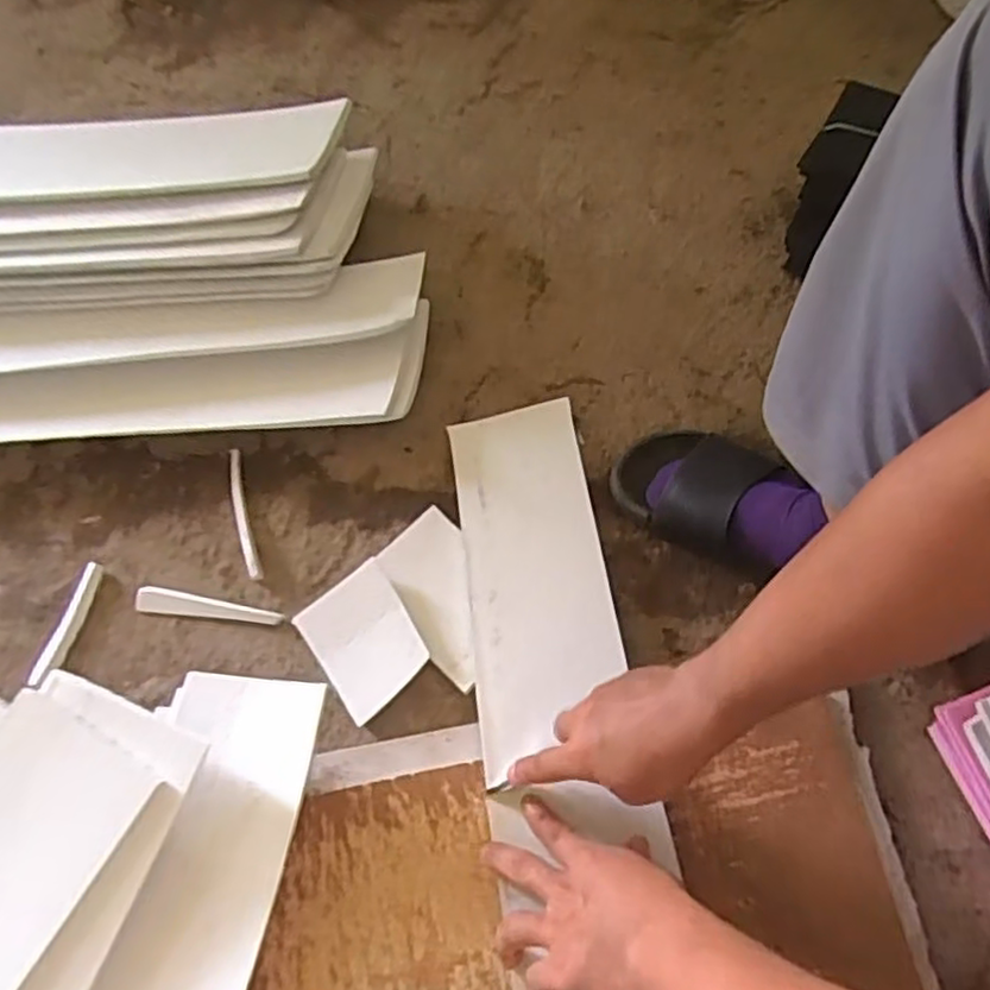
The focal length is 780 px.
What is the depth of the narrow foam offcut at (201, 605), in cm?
73.0
